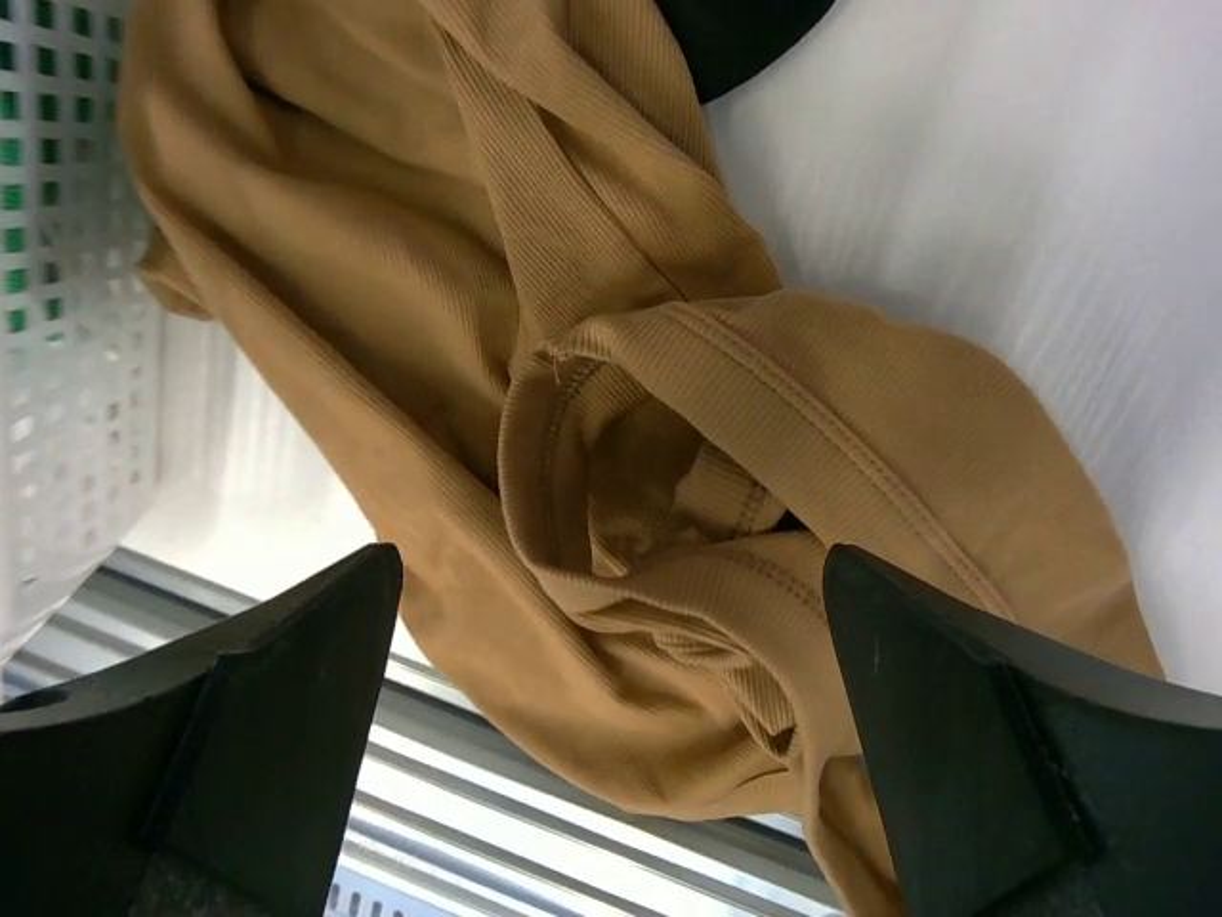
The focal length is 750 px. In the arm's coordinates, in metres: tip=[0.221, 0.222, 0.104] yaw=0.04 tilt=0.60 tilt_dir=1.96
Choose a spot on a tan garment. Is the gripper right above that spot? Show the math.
Tan garment: at (451, 214)
Spot straight below the gripper: (668, 463)
Error right in the image ~ -0.068 m
Error up in the image ~ 0.068 m
Image right, in the arm's axes = (cos(yaw), sin(yaw)) = (cos(0.04), sin(0.04)) = (0.999, 0.040)
Image up, in the arm's axes = (-sin(yaw), cos(yaw)) = (-0.040, 0.999)
Move = error right * image right + error up * image up = -0.068 * (0.999, 0.040) + 0.068 * (-0.040, 0.999) = (-0.071, 0.065) m
Goal = tip + move = (0.221, 0.222) + (-0.071, 0.065) = (0.150, 0.287) m
Length of the move = sqrt((-0.071)**2 + 0.065**2) = 0.096 m
Lined up (within 0.02 m)? 0.096 >= 0.02, so no
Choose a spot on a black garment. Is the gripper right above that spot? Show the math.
Black garment: at (732, 39)
Spot straight below the gripper: (668, 463)
Error right in the image ~ 0.013 m
Error up in the image ~ 0.110 m
Image right, in the arm's axes = (cos(yaw), sin(yaw)) = (cos(0.04), sin(0.04)) = (0.999, 0.040)
Image up, in the arm's axes = (-sin(yaw), cos(yaw)) = (-0.040, 0.999)
Move = error right * image right + error up * image up = 0.013 * (0.999, 0.040) + 0.110 * (-0.040, 0.999) = (0.009, 0.110) m
Goal = tip + move = (0.221, 0.222) + (0.009, 0.110) = (0.230, 0.332) m
Length of the move = sqrt(0.009**2 + 0.110**2) = 0.110 m
Lined up (within 0.02 m)? 0.110 >= 0.02, so no
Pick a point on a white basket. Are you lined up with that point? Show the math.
White basket: at (83, 323)
Spot straight below the gripper: (668, 463)
Error right in the image ~ -0.170 m
Error up in the image ~ 0.040 m
Image right, in the arm's axes = (cos(yaw), sin(yaw)) = (cos(0.04), sin(0.04)) = (0.999, 0.040)
Image up, in the arm's axes = (-sin(yaw), cos(yaw)) = (-0.040, 0.999)
Move = error right * image right + error up * image up = -0.170 * (0.999, 0.040) + 0.040 * (-0.040, 0.999) = (-0.171, 0.033) m
Goal = tip + move = (0.221, 0.222) + (-0.171, 0.033) = (0.050, 0.255) m
Length of the move = sqrt((-0.171)**2 + 0.033**2) = 0.174 m
Lined up (within 0.02 m)? 0.174 >= 0.02, so no
